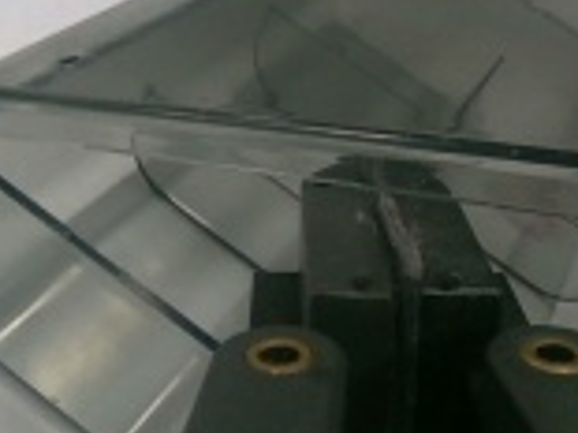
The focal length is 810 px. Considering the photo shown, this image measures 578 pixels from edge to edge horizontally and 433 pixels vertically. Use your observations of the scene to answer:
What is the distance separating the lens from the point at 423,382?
0.08 m

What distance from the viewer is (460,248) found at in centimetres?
8.8

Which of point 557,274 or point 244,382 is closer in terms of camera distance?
point 244,382

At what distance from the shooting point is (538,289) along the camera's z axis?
226 mm

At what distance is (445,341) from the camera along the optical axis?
0.263 feet

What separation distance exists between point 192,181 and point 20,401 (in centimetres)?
7.4

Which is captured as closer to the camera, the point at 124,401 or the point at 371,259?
the point at 371,259

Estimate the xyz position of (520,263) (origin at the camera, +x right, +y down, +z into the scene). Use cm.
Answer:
(6.6, 1.3, 23.1)

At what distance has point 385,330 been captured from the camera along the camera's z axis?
0.08m

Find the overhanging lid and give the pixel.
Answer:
[535, 31]

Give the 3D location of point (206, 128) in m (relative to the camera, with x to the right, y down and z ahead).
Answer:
(-0.011, -0.012, 0.110)

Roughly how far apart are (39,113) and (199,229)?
0.08 m

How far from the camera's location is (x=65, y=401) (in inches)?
5.97

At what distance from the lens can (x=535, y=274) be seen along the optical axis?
22.9cm

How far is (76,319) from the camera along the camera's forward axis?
0.538 feet

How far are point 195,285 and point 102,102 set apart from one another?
69 millimetres
